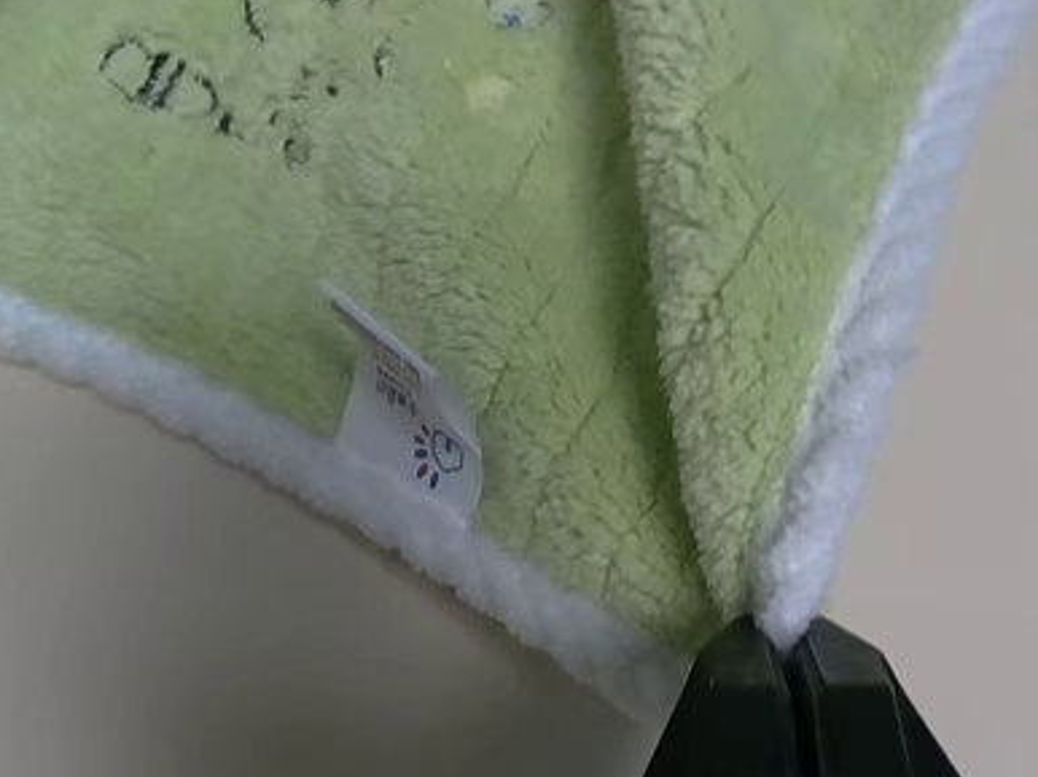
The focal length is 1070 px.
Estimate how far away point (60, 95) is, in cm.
16.5
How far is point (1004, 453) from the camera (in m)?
0.191
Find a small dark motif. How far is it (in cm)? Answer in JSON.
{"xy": [251, 41], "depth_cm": 17.0}
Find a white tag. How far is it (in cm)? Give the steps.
Position in the image: (396, 431)
Edges: (354, 456), (431, 370)
Apparent span = sqrt((431 - 354)^2 + (456 - 370)^2) = 115 px
Real span: about 1.7 cm
Depth = focal length * real span / apparent span = 1070 * 1.7 / 115 = 15.8 cm
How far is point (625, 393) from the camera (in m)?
0.155
